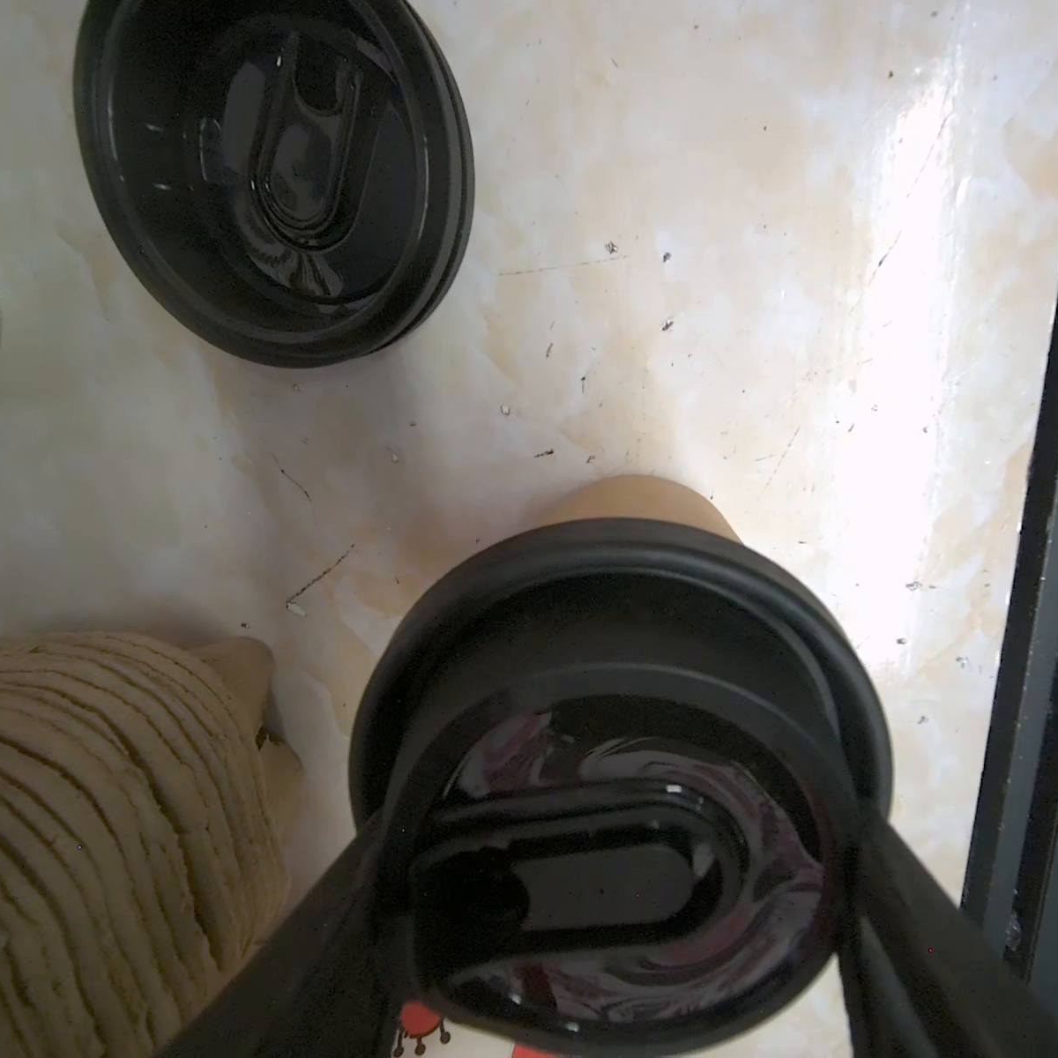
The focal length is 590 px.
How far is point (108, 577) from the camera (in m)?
0.209
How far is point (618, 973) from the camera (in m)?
0.086
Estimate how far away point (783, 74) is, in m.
0.157
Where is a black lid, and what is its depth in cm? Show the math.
Pixel: (277, 148)
Edge pixels: (91, 183), (472, 183)
Span in the image = 472 − 91 = 381 px
True span ≈ 9.1 cm
Depth = focal length × true span / span in the image = 590 × 9.1 / 381 = 14.1 cm
